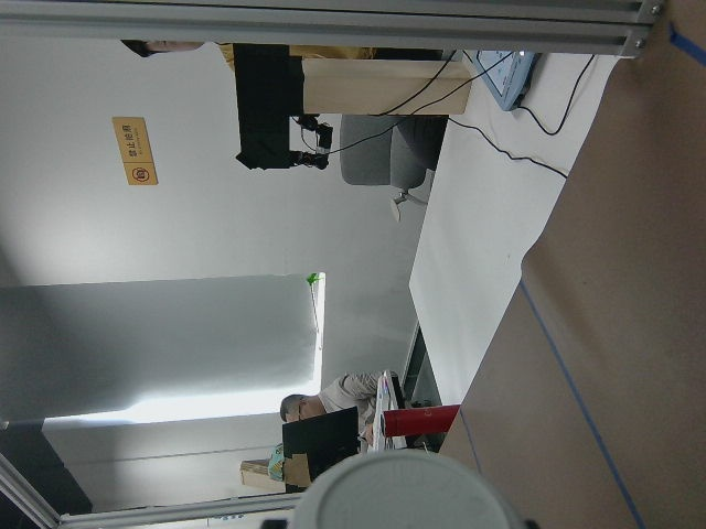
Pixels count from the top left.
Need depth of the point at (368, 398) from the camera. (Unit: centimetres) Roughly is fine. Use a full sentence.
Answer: The camera is separated from the point at (368, 398) by 277 cm.
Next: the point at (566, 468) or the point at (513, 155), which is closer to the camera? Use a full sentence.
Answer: Between the point at (513, 155) and the point at (566, 468), the nearer to the camera turns out to be the point at (566, 468).
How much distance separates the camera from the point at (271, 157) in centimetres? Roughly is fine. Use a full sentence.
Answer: From where the picture was taken, the point at (271, 157) is about 127 cm away.
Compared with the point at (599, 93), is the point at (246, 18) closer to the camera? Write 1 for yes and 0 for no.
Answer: 1
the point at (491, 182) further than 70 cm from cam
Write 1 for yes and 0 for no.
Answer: 1
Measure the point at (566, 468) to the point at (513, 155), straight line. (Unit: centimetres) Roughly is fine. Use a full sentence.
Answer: As the crow flies, the point at (566, 468) to the point at (513, 155) is 59 cm.
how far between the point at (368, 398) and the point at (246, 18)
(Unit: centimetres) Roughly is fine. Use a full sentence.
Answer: Between the point at (368, 398) and the point at (246, 18), the distance is 253 cm.
